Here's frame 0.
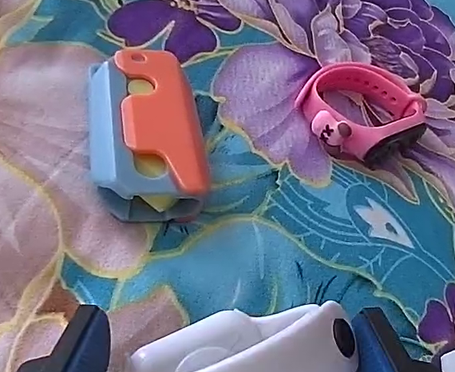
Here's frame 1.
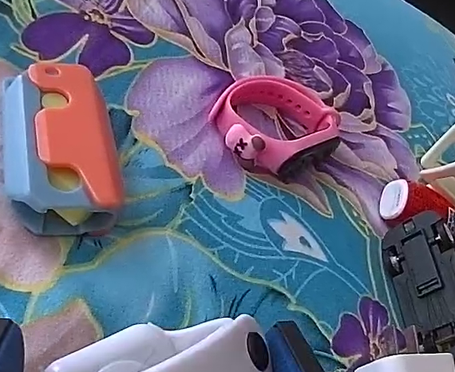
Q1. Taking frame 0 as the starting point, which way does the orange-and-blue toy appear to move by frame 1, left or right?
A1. left

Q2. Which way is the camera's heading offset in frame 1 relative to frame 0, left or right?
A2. right

